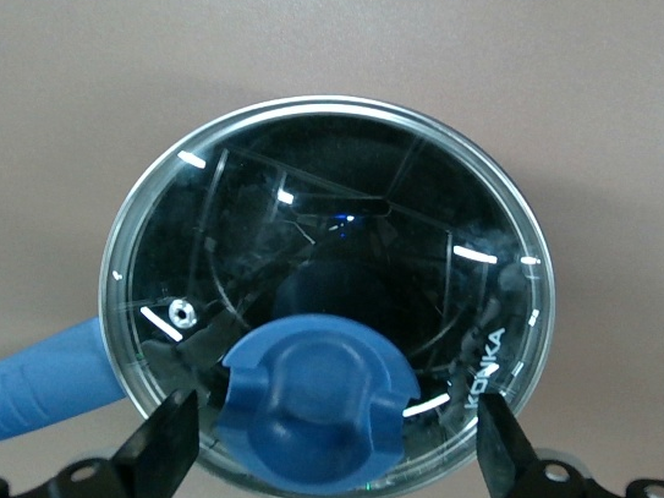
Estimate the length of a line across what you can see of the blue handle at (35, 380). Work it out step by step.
Real size: about 3.3 cm
Opposite edges: (24, 350), (51, 424)
Apparent size = sqrt((51 - 24)^2 + (424 - 350)^2) = 79 px
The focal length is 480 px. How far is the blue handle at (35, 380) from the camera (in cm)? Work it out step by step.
Distance from the camera = focal length * real size / apparent size = 480 * 3.3 / 79 = 20.1 cm
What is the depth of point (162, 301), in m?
0.182
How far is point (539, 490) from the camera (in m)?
0.098
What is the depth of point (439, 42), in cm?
23.6
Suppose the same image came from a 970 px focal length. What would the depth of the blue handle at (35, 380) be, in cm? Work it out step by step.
Distance from the camera = focal length * real size / apparent size = 970 * 3.3 / 79 = 40.5 cm
